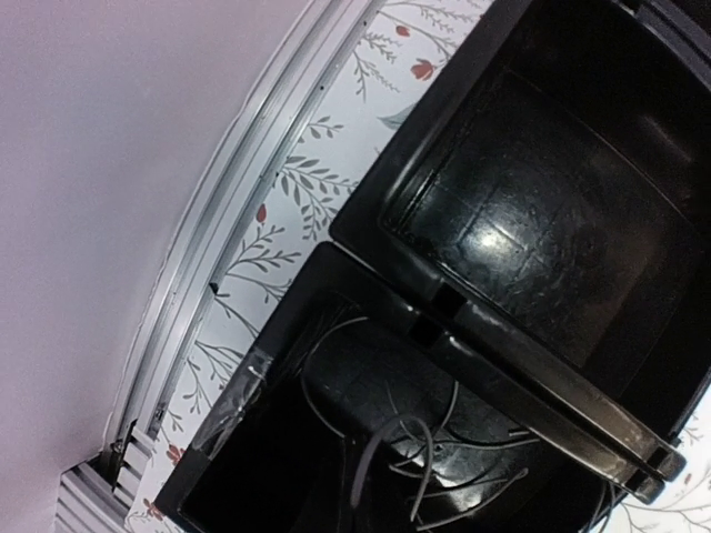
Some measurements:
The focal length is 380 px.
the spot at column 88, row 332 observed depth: 8 in
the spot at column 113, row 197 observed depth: 7 in
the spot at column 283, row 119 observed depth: 8 in
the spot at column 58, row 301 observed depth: 6 in
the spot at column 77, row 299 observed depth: 7 in
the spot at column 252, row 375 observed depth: 4 in
